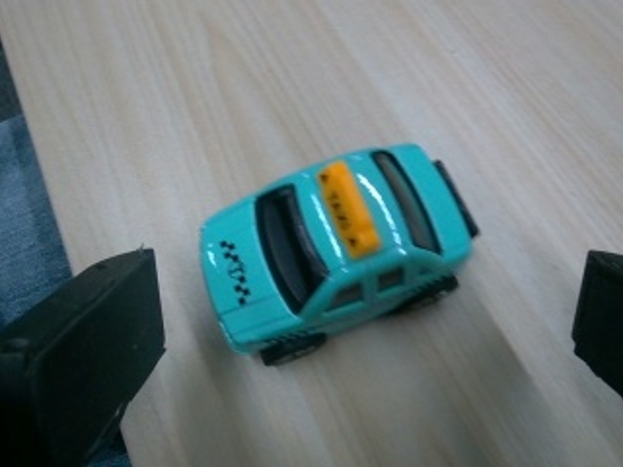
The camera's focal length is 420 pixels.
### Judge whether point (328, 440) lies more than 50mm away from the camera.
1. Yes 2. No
1

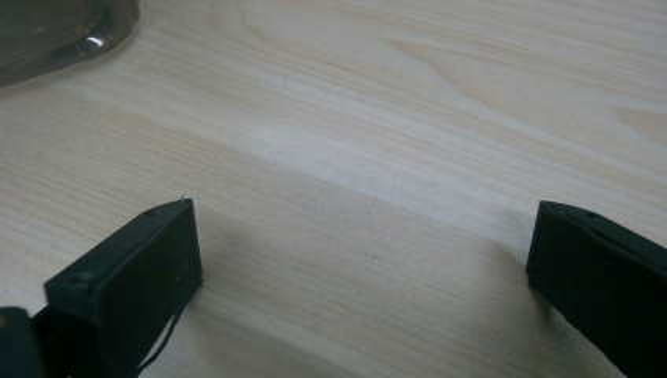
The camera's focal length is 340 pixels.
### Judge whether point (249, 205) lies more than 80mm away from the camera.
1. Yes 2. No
1

